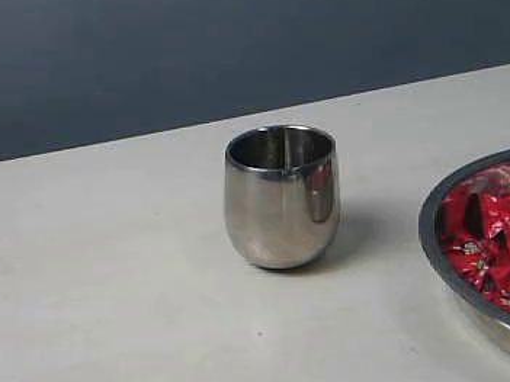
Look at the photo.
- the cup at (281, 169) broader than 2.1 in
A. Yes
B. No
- A
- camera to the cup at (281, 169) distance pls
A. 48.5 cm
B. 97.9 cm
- A
